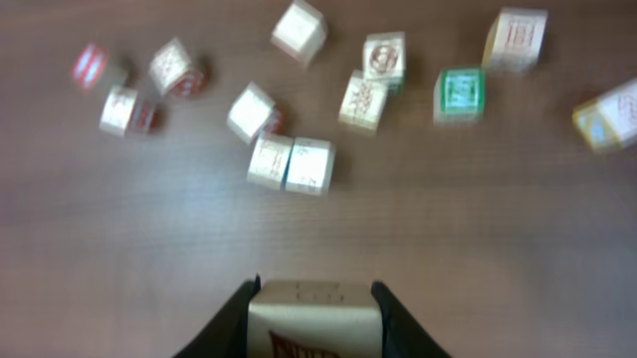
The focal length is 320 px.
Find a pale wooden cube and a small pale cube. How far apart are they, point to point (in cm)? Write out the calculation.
Pale wooden cube: pixel (313, 150), depth ≈ 25.5 cm
Small pale cube: pixel (273, 148), depth ≈ 26.2 cm
Offset across the image ≈ 3.2 cm
Depth offset = 26.2 - 25.5 = 0.7 cm
Distance = √(offset across the image² + depth offset²) = √(3.2² + 0.7²) = 3.3 cm
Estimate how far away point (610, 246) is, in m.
0.235
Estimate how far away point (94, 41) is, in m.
0.349
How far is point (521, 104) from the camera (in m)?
0.253
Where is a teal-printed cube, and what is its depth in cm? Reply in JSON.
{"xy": [459, 94], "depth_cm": 23.6}
